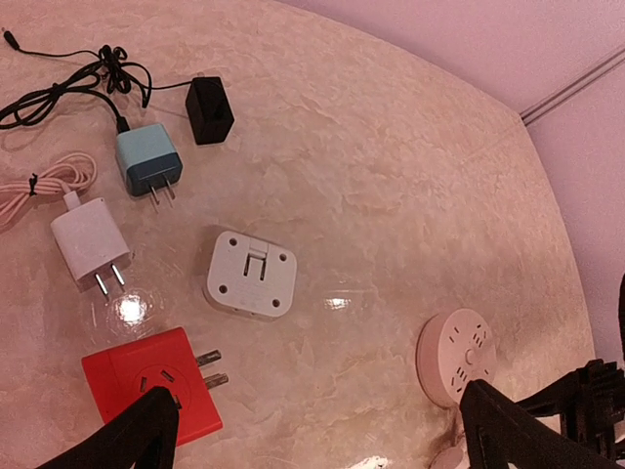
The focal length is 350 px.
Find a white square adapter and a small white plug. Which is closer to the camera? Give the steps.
White square adapter: pixel (252, 271), depth ≈ 24.5 cm
Small white plug: pixel (90, 239), depth ≈ 18.4 cm
Compare the depths: 18.4 < 24.5
Answer: small white plug
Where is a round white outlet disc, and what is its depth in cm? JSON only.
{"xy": [456, 356], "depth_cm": 29.5}
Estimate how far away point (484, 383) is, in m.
0.085
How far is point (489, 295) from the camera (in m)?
0.402
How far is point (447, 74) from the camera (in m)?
0.587
